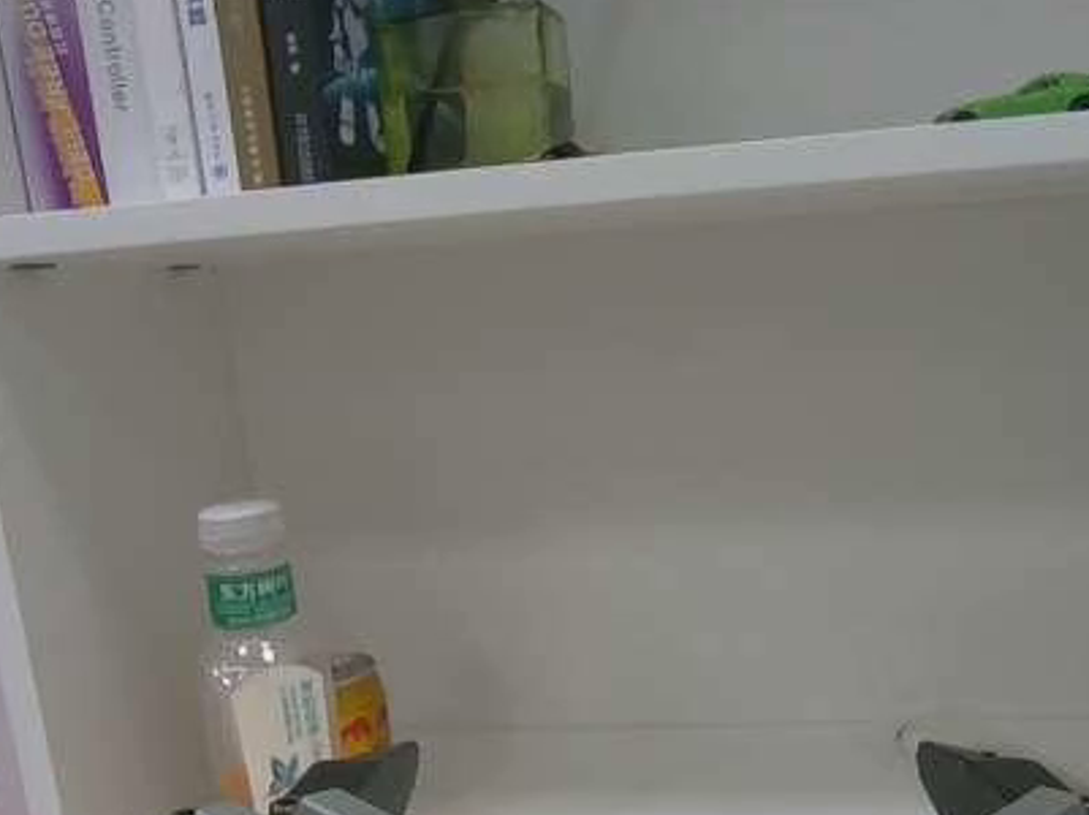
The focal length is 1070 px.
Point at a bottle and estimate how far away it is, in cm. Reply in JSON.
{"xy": [476, 69], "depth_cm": 52.7}
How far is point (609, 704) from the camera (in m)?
0.727
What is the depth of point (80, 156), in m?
0.513
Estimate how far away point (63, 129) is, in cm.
51.1
